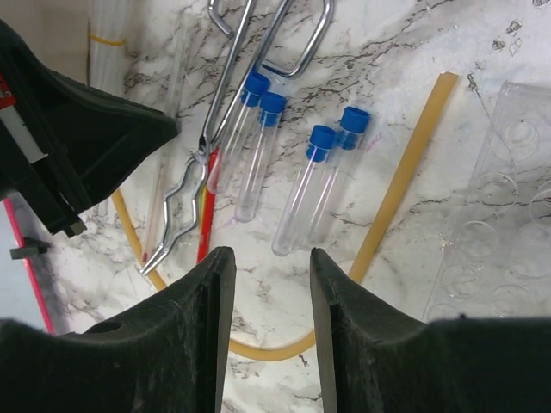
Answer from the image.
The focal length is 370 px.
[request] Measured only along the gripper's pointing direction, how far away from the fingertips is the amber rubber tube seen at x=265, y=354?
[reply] 1.3 centimetres.
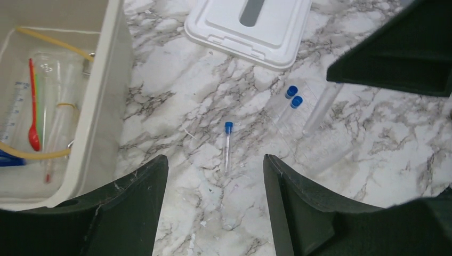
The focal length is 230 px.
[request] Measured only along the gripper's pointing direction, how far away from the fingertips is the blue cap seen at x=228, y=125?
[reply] 16.0 centimetres.
